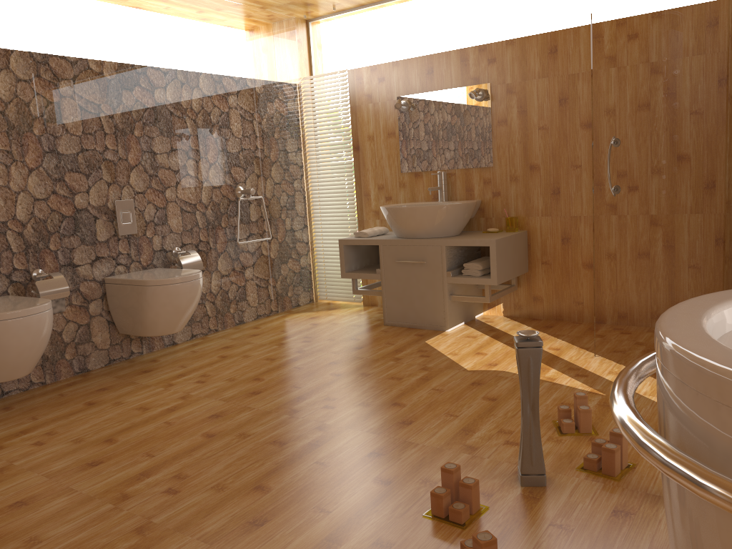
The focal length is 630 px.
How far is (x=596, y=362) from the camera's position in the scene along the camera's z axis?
311cm

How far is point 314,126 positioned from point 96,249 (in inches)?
79.0

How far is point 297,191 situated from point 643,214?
2.62m

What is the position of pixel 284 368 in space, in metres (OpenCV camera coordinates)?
(-0.43, 0.50, 3.36)

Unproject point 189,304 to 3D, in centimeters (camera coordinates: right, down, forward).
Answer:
(-97, 17, 349)

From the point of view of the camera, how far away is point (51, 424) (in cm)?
276

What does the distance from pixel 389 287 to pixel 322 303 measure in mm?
1086

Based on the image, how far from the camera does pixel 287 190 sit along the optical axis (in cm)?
480

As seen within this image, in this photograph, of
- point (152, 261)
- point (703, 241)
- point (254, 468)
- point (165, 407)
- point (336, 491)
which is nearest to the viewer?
point (336, 491)

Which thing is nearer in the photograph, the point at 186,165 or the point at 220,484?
the point at 220,484

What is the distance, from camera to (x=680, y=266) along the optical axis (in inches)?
125

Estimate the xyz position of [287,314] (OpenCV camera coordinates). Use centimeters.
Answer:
(-58, 30, 471)

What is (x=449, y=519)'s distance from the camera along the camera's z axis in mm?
1789

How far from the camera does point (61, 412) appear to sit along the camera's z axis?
290 centimetres

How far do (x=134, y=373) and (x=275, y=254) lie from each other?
61.1 inches

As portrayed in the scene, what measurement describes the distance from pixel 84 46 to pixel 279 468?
8.47 ft

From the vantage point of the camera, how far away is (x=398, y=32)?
4.49 metres

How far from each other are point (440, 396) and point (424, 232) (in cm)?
140

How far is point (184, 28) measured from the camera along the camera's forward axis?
3969 millimetres

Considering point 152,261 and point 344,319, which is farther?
point 344,319

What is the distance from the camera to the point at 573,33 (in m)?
3.68

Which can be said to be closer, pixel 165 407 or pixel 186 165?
pixel 165 407

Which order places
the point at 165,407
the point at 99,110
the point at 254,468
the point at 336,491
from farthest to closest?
the point at 99,110
the point at 165,407
the point at 254,468
the point at 336,491
